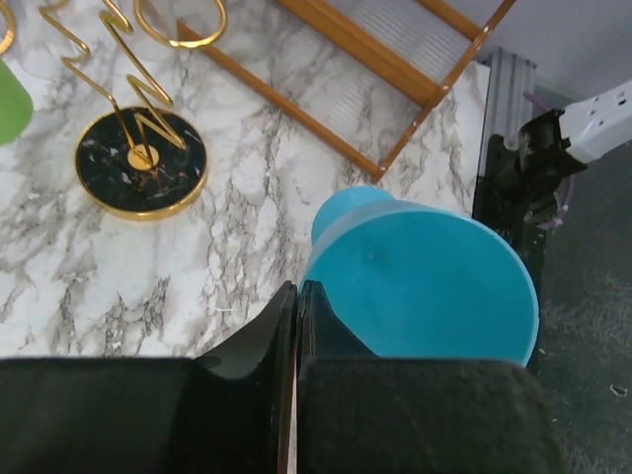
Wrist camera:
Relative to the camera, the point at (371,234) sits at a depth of 0.20 metres.
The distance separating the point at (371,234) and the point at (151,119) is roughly 0.41 metres.
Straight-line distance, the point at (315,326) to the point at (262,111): 0.52 metres.
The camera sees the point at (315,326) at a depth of 0.10 metres.
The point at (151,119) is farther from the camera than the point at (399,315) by 0.30 metres.
